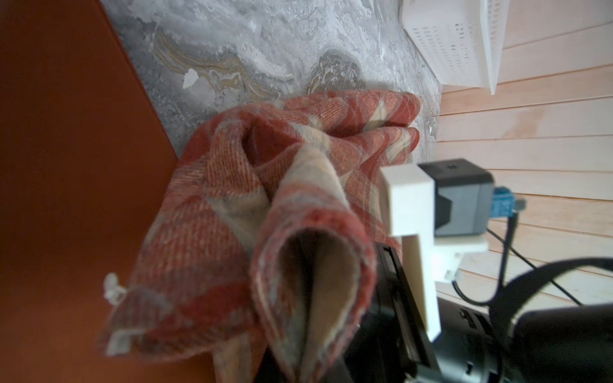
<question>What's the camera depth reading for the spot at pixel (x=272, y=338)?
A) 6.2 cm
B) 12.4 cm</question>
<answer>A</answer>
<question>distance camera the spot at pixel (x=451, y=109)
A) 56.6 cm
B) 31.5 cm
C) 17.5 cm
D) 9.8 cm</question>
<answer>A</answer>
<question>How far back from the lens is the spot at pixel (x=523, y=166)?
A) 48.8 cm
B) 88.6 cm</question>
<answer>A</answer>
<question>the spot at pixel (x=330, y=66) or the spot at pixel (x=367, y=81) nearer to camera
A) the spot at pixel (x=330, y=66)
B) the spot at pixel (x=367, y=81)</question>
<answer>A</answer>
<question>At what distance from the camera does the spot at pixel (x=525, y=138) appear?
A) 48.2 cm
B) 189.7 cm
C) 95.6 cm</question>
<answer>A</answer>
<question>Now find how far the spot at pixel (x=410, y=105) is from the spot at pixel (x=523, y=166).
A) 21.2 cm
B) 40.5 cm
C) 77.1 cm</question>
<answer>B</answer>
